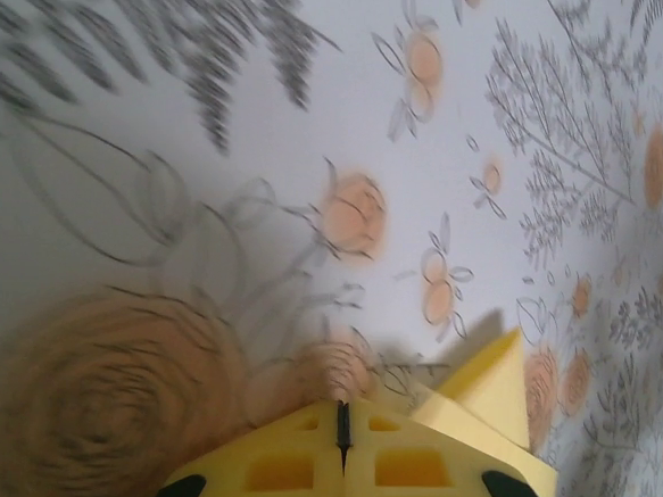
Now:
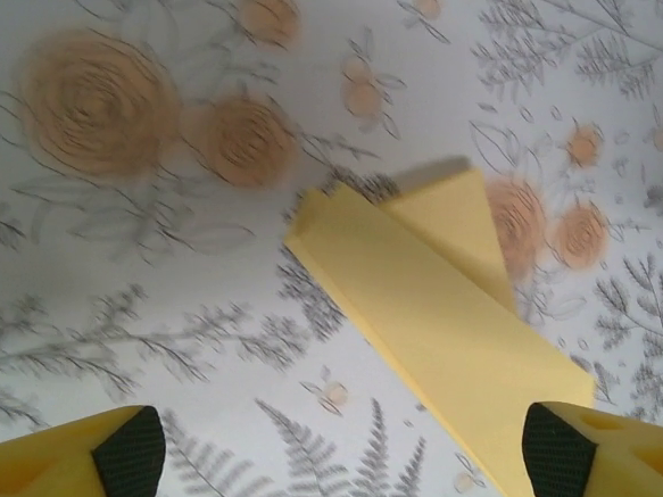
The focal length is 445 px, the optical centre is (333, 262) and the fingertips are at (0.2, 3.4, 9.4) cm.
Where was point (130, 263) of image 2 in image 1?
out of view
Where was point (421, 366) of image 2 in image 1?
out of view
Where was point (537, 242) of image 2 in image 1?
[552, 403]
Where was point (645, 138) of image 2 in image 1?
[611, 277]
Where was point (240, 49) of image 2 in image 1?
[322, 270]
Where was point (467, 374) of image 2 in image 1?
out of view
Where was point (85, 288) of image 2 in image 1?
out of view
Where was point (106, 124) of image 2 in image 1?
[133, 447]
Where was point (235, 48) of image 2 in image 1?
[317, 270]
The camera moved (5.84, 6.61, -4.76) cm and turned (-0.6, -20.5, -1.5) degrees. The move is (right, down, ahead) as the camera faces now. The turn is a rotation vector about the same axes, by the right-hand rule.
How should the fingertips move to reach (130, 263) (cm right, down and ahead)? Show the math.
Match in image 1: out of view, so can't triangulate
Depth by eye ≈ 12.9 cm
Right of the camera = (x - centre x) × depth / focal length = (130 - 333) × 12.9 / 445 = -5.9 cm
Down from the camera = (y - centre y) × depth / focal length = (263 - 262) × 12.9 / 445 = 0.0 cm
Offset = (right, down, depth) - fingertips = (-5.9, 0.0, 12.9) - (0.2, 3.4, 9.4) = (-6.1, -3.4, 3.5) cm
Would closing now pinch that exact spot? no
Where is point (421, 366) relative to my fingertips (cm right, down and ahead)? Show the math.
Match in image 1: out of view, so can't triangulate
Depth by eye ≈ 16.1 cm
Right of the camera = (x - centre x) × depth / focal length = (421 - 333) × 16.1 / 445 = 3.2 cm
Down from the camera = (y - centre y) × depth / focal length = (366 - 262) × 16.1 / 445 = 3.8 cm
Offset = (right, down, depth) - fingertips = (3.2, 3.8, 16.1) - (0.2, 3.4, 9.4) = (3.0, 0.4, 6.7) cm
Would closing now pinch that exact spot? no
